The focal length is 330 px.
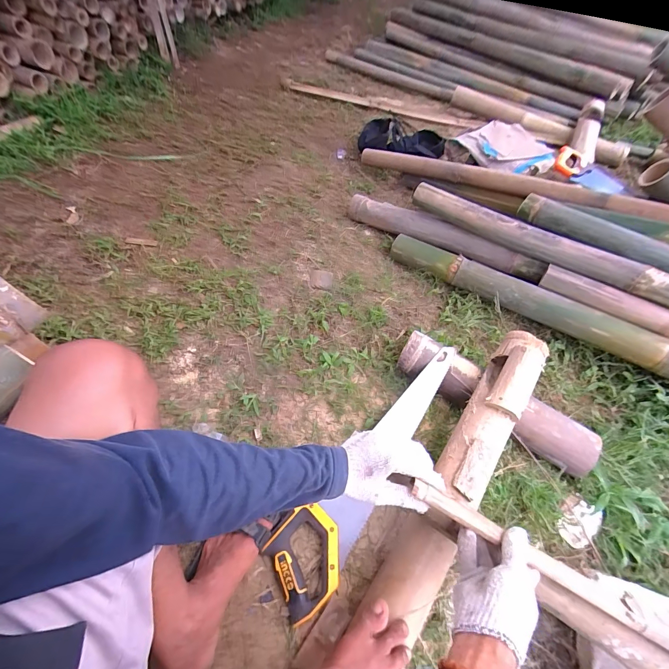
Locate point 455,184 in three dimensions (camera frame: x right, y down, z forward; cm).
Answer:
(42.0, -52.3, 114.8)

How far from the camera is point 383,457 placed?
1.507ft

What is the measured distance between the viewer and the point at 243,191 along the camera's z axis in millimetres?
1216

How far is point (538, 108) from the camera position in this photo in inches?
68.22

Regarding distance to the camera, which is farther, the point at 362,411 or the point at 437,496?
the point at 362,411

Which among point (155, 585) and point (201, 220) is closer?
point (155, 585)

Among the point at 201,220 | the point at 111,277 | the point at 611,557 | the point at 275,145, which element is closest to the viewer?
the point at 611,557

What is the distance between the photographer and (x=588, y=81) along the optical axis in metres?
1.69

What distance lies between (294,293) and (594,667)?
0.92 m

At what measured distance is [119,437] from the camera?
1.214ft

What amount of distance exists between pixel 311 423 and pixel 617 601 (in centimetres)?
55.3

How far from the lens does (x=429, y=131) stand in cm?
159.8

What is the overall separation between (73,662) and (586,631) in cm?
59.7

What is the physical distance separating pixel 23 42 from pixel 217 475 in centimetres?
196.1

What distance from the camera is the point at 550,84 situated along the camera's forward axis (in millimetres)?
1746

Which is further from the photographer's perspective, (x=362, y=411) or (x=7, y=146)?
(x=7, y=146)

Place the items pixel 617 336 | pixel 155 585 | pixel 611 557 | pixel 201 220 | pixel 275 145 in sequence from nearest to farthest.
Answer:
pixel 155 585, pixel 611 557, pixel 617 336, pixel 201 220, pixel 275 145

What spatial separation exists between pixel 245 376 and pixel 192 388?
0.13 metres

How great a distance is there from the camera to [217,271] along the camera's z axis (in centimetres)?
96.6

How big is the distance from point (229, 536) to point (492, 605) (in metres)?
0.42

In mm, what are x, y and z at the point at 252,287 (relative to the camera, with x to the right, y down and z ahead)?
(-236, -136, 947)

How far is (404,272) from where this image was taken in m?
1.02

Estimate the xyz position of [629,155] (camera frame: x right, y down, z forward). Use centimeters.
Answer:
(145.7, -88.1, 163.2)
